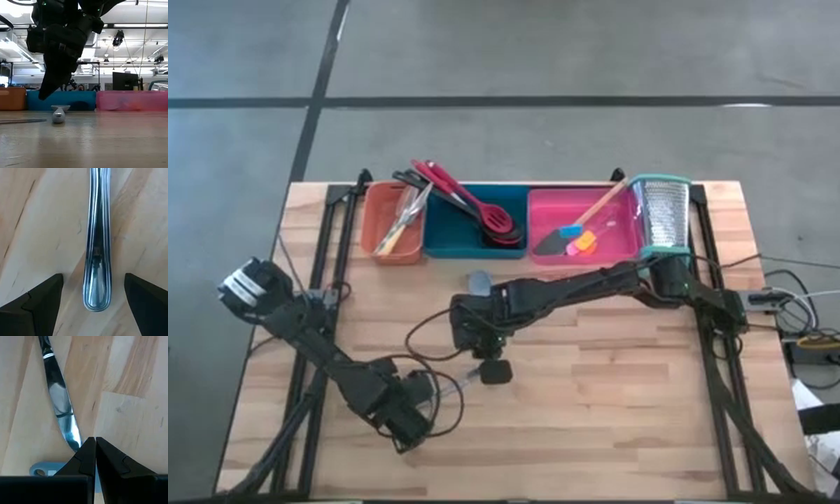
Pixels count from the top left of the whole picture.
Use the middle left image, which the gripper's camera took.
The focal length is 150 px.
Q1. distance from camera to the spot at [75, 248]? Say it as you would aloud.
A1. Ninety-five millimetres.

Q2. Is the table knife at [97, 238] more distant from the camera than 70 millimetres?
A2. Yes.

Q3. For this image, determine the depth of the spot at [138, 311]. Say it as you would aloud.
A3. Eighty-seven millimetres.

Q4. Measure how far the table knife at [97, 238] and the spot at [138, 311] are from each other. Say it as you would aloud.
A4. Forty-nine millimetres.

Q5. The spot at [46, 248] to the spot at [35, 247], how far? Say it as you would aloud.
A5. Seven millimetres.

